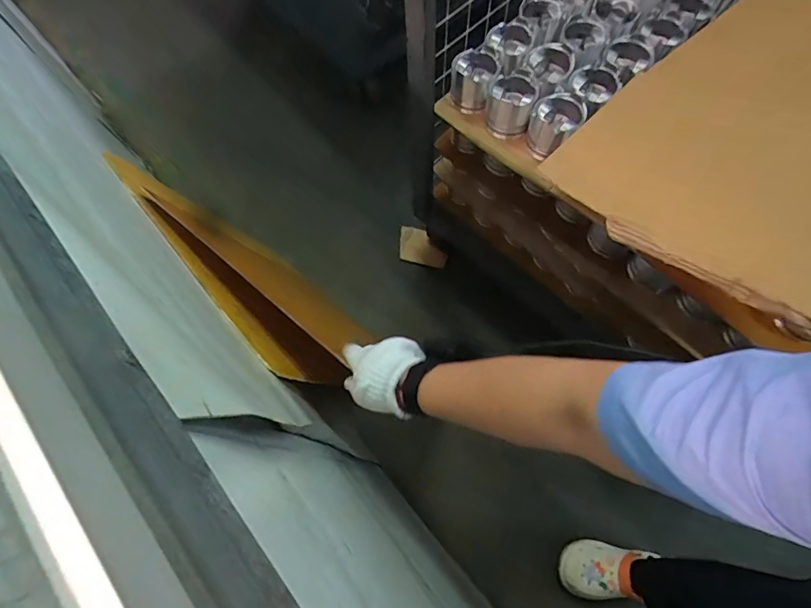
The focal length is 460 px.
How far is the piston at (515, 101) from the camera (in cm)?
86.6
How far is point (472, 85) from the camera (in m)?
0.846
